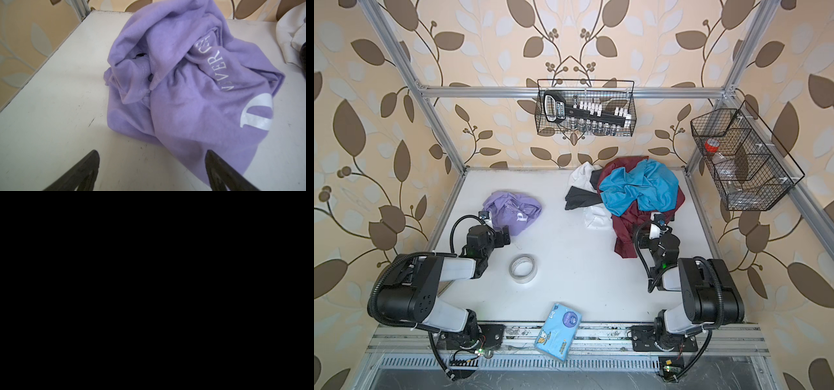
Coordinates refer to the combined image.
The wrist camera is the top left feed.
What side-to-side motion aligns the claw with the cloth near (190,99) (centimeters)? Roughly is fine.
right 4

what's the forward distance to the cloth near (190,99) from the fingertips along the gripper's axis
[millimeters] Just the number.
38

